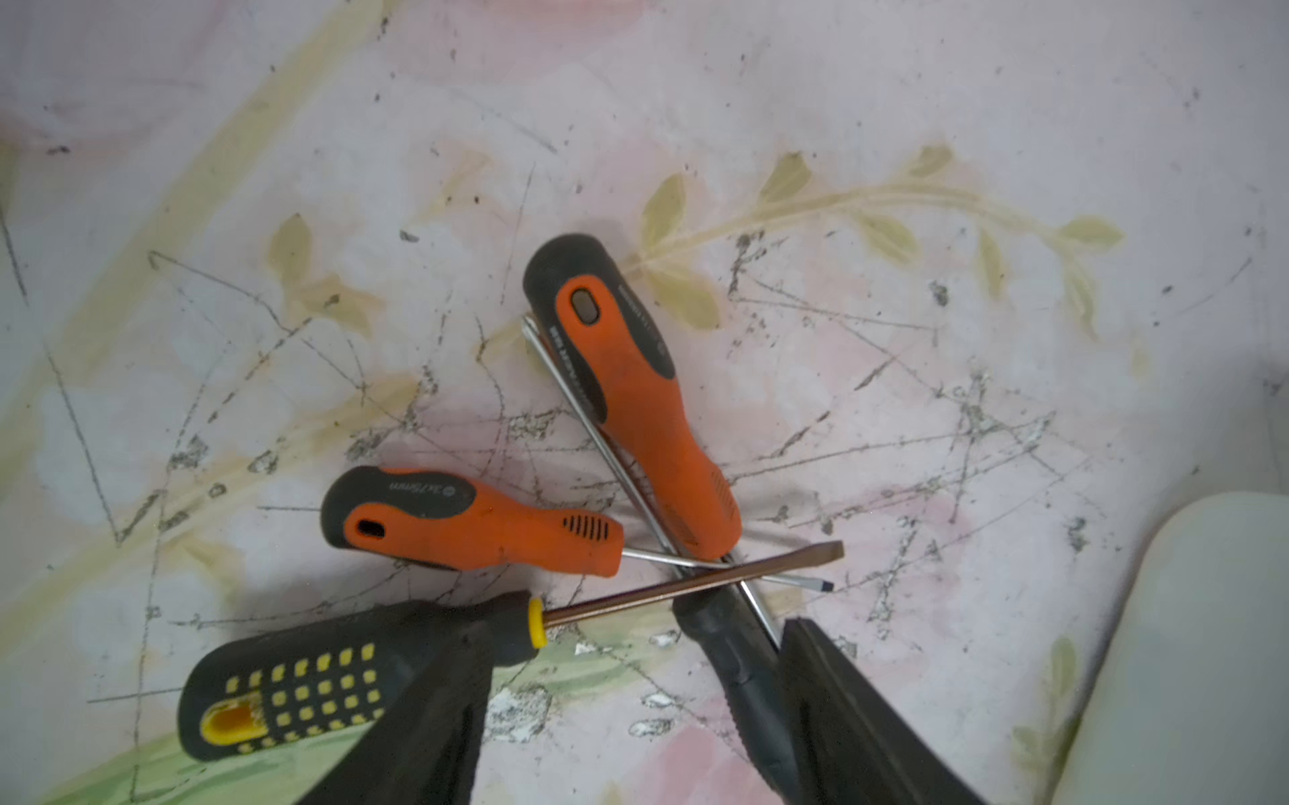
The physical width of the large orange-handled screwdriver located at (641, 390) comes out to 26 mm.
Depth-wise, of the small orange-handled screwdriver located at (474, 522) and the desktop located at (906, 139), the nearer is the small orange-handled screwdriver.
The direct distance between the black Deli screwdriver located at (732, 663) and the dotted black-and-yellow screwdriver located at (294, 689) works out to 123 mm.
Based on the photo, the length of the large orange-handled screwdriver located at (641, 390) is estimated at 102 mm.
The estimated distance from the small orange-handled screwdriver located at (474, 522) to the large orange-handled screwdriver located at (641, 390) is 58 mm.
